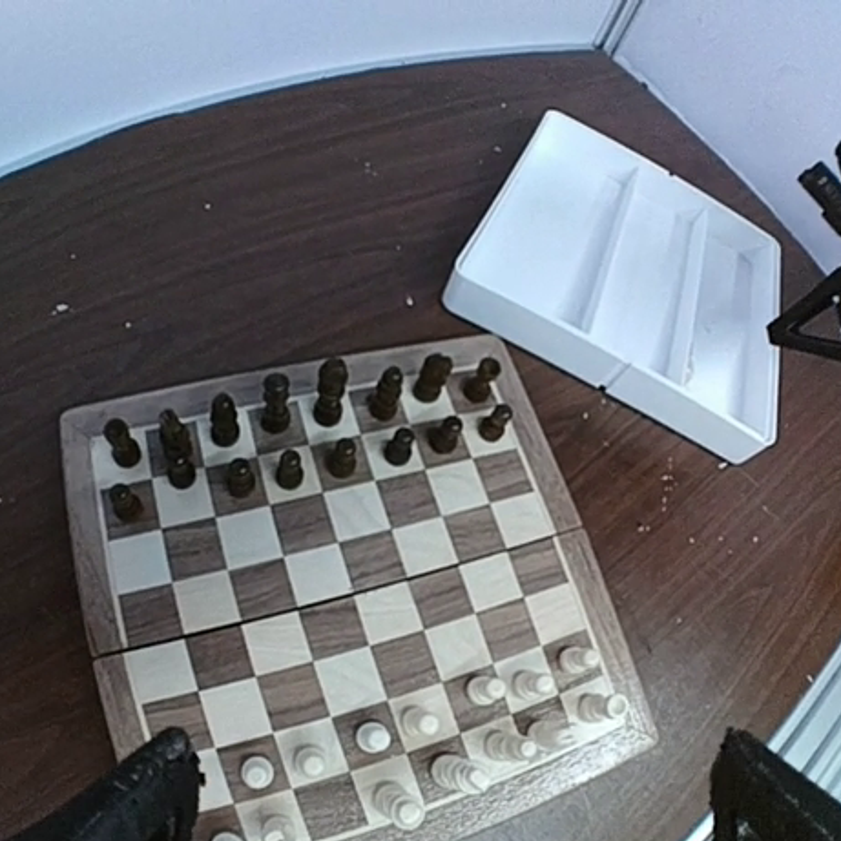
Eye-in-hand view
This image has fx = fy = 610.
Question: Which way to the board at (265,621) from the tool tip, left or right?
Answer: left

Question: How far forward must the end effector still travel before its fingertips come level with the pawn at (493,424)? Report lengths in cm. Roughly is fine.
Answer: about 28 centimetres

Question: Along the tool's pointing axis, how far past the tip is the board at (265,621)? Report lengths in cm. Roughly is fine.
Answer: about 17 centimetres

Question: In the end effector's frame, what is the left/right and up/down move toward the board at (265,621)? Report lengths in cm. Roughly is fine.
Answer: 10 centimetres left / 11 centimetres down

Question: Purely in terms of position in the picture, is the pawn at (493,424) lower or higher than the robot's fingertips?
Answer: higher

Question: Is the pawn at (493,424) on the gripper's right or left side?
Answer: right

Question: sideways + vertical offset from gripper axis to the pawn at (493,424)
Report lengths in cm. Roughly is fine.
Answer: 2 centimetres right / 5 centimetres down

